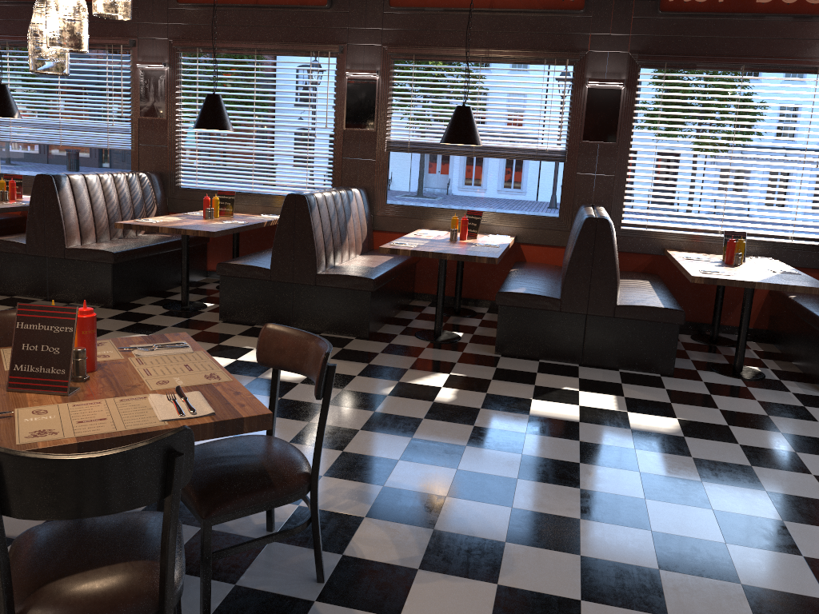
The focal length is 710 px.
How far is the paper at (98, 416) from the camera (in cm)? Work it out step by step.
Edges: (15, 427), (154, 409)
True span ≈ 38.8 cm
Span in pixels = √((154 − 15)² + (427 − 409)²) = 140 px
Depth = focal length × true span ÷ span in pixels = 710 × 38.8 ÷ 140 = 196.8 cm
